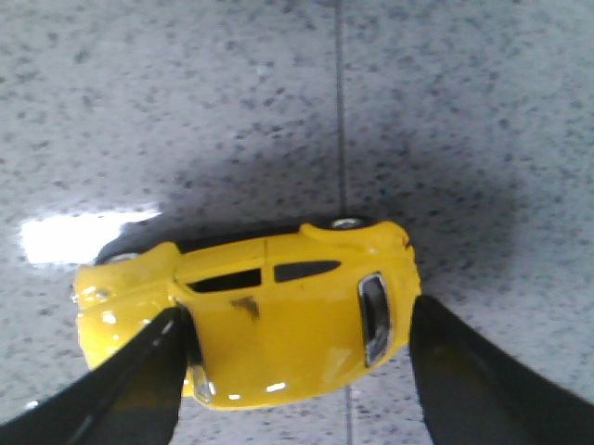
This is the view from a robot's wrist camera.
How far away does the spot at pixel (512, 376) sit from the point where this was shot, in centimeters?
about 7.7 centimeters
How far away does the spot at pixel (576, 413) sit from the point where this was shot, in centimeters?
about 6.5 centimeters
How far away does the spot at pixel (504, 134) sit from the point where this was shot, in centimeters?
about 15.0 centimeters
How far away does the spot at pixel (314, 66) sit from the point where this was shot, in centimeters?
about 13.9 centimeters
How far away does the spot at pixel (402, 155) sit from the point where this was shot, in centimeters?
about 14.8 centimeters
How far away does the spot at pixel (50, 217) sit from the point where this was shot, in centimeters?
about 14.1 centimeters
